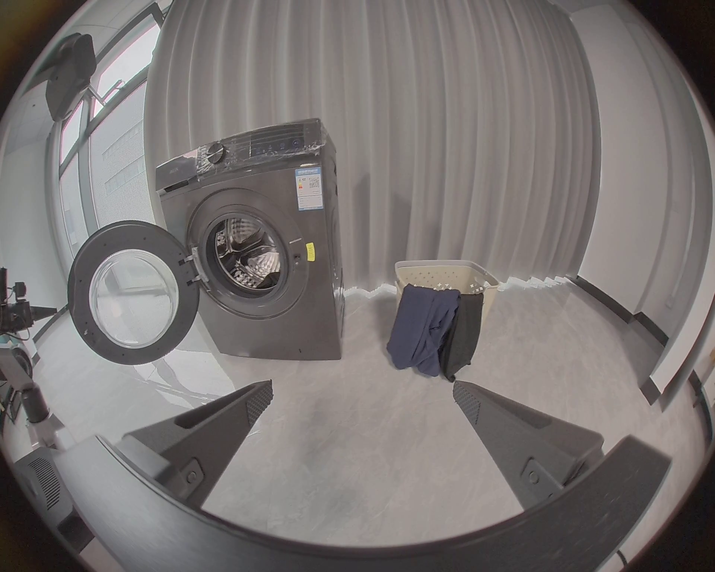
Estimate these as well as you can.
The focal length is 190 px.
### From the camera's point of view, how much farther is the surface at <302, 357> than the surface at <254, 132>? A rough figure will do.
38 cm

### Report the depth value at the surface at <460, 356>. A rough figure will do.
62 cm

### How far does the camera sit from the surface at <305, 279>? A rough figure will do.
59 cm

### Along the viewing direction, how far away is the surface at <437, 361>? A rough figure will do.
62 cm

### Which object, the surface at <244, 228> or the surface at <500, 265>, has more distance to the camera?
the surface at <500, 265>

